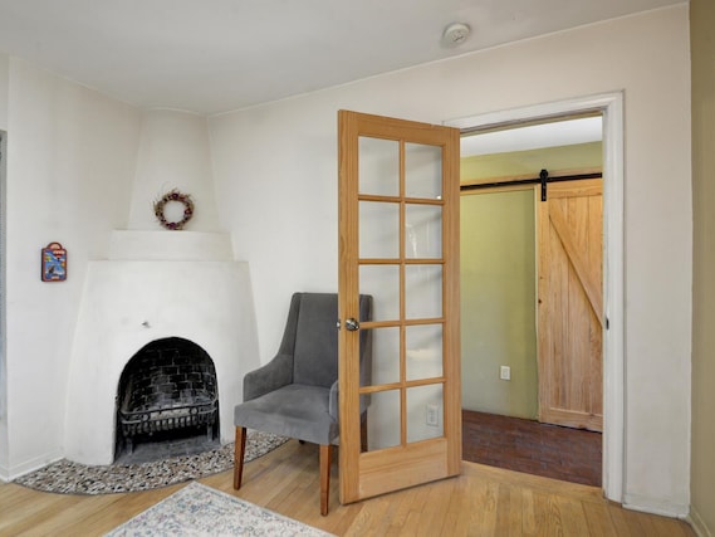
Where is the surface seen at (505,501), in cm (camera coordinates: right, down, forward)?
(77, 121, 197)

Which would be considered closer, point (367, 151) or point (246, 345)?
point (367, 151)

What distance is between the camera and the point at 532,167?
3.39 meters

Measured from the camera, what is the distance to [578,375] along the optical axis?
3.20 m

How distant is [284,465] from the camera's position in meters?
2.33

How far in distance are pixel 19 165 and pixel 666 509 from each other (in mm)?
3902

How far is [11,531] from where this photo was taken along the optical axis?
67.2 inches

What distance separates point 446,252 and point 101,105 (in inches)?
99.9

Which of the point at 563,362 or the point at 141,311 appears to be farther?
the point at 563,362

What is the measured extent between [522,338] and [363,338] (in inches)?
76.9

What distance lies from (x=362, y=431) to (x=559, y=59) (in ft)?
7.64

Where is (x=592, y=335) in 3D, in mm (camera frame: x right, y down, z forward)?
(1957, 555, 3185)

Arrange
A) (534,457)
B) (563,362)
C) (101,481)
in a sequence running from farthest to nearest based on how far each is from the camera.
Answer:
(563,362), (534,457), (101,481)

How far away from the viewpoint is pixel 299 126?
2.68 metres

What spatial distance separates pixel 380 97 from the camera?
7.96 feet

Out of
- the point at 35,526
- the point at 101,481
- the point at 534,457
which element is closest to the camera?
the point at 35,526

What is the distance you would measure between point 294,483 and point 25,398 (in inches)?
66.6

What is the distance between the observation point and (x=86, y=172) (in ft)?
8.15

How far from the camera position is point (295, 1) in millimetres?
1748

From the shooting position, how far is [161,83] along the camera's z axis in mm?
2472

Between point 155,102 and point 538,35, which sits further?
point 155,102

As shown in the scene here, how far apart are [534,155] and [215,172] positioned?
2.75 metres

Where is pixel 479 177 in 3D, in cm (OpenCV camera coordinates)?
(115, -85, 358)
